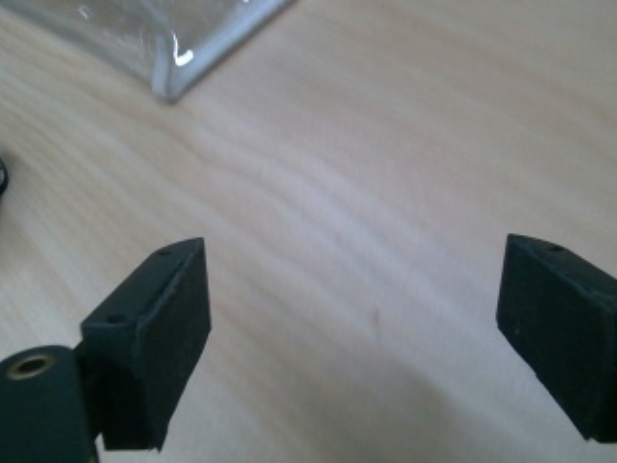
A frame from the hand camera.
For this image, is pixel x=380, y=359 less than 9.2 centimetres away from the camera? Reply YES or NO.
NO

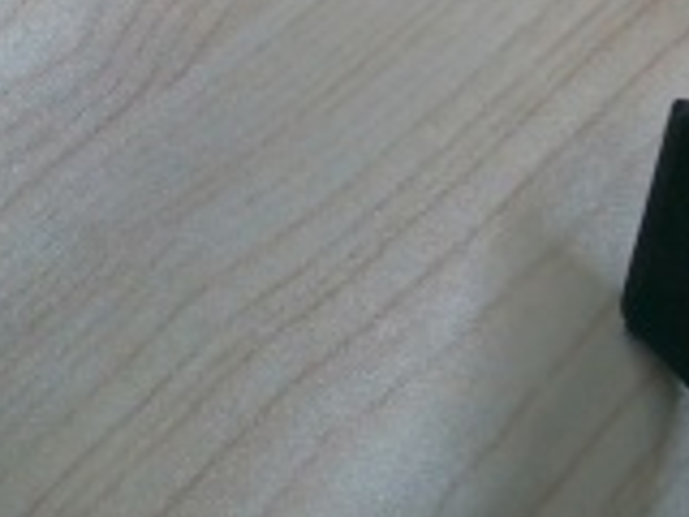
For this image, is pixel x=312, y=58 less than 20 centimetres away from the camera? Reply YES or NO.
YES

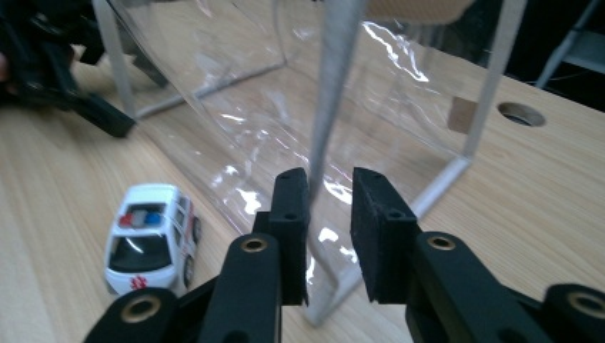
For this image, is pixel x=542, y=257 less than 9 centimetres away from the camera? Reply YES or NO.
NO

